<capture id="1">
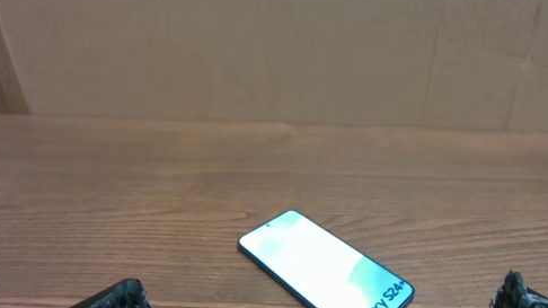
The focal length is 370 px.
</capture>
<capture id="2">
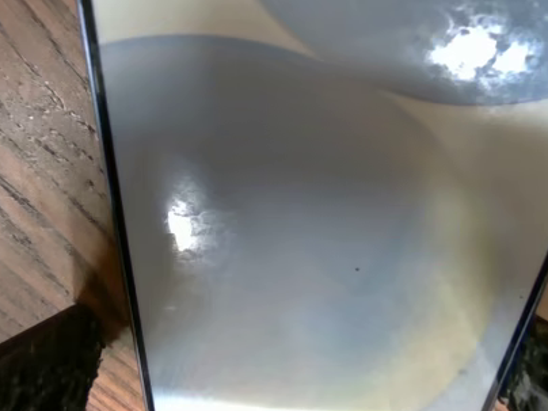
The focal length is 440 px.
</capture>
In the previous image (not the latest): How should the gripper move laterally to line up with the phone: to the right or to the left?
right
